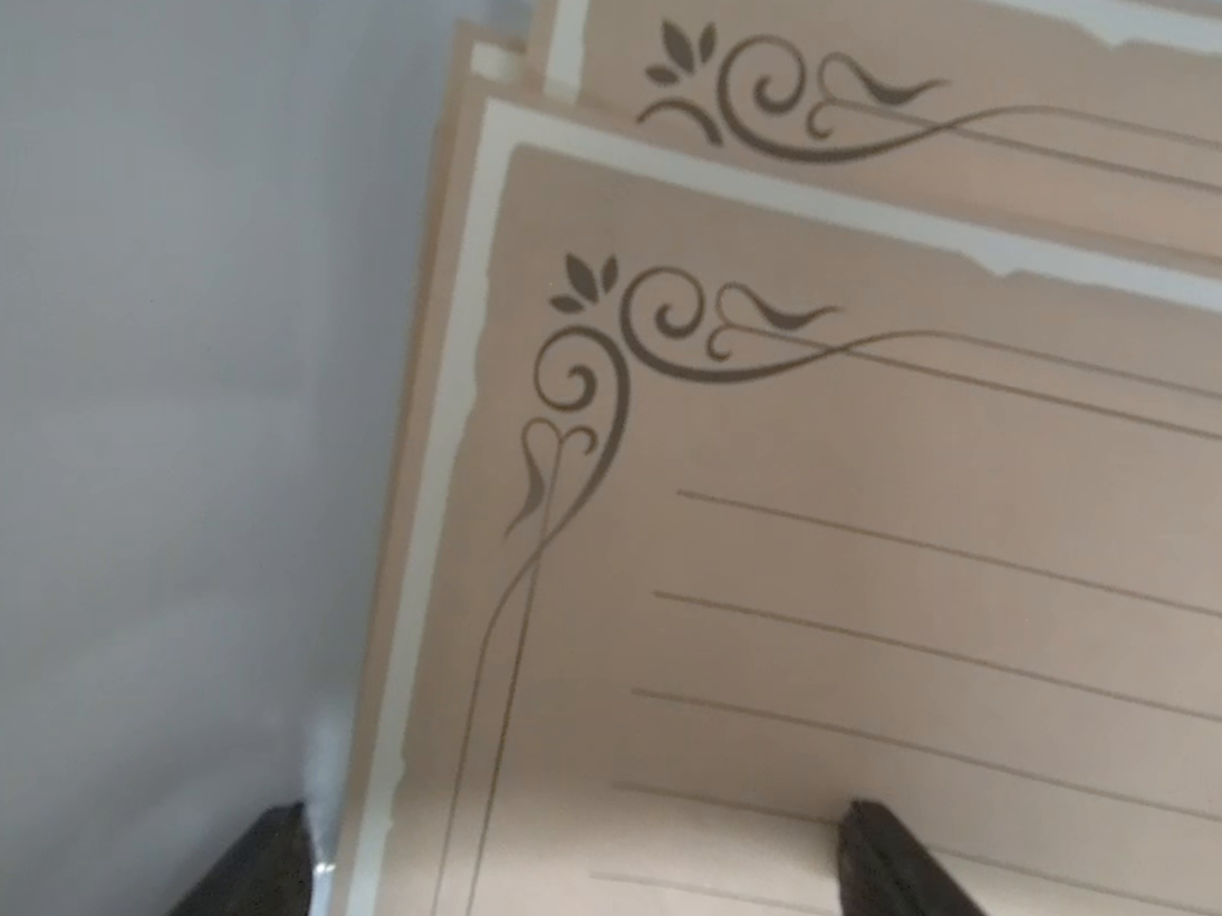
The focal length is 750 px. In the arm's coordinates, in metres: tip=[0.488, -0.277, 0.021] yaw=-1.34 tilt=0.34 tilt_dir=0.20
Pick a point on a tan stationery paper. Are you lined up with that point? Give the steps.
Tan stationery paper: at (826, 44)
Going straight down, the gripper lands at: (572, 843)
Offset right in the picture ≈ 0.027 m
Offset up in the picture ≈ 0.088 m
Picture right, in the arm's axes = (cos(yaw), sin(yaw)) = (cos(-1.34), sin(-1.34)) = (0.229, -0.973)
Picture up, in the arm's axes = (-sin(yaw), cos(yaw)) = (0.973, 0.229)
Move = offset right · picture right + offset up · picture up = 0.027 · (0.229, -0.973) + 0.088 · (0.973, 0.229) = (0.092, -0.006) m
New position = tip + move = (0.488, -0.277) + (0.092, -0.006) = (0.580, -0.283) m
Distance to move = √(0.092² + (-0.006)²) = 0.092 m
Lined up (within 0.02 m)? 0.092 ≥ 0.02, so no
